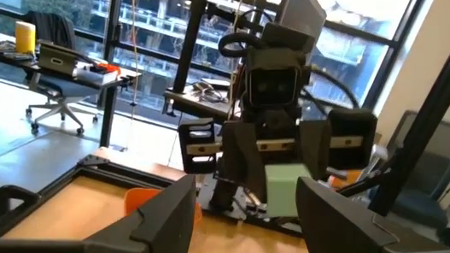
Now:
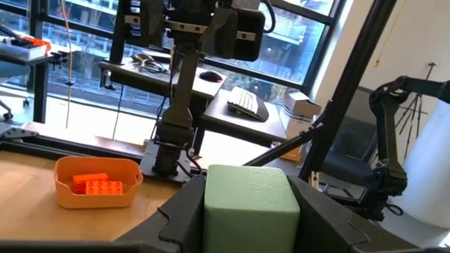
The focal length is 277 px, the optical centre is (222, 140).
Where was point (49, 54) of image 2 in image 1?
[119, 78]
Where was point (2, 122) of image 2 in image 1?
[75, 136]
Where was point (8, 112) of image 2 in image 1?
[80, 127]
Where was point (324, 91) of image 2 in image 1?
[387, 116]
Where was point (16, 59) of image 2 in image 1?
[93, 84]
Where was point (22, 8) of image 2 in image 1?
[100, 36]
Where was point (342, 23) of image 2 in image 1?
[409, 47]
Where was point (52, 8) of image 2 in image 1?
[123, 36]
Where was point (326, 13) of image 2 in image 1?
[390, 35]
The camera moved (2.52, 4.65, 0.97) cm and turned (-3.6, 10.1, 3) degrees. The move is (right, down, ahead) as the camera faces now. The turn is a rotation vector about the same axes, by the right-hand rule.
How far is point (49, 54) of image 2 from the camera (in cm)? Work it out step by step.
In image 1: (119, 78)
Lens distortion: small
Corrected for the turn = (119, 78) rotated by (3.6, -10.1, -3) degrees = (52, 60)
Shift in y = 60 − 54 = 6 px, too small to triangulate
Depth ≈ 182.5 cm
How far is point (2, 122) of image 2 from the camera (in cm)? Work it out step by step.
In image 1: (75, 136)
Lens distortion: small
Corrected for the turn = (75, 136) rotated by (3.6, -10.1, -3) degrees = (4, 127)
Shift in y = 127 − 122 = 5 px, too small to triangulate
Depth ≈ 240.1 cm
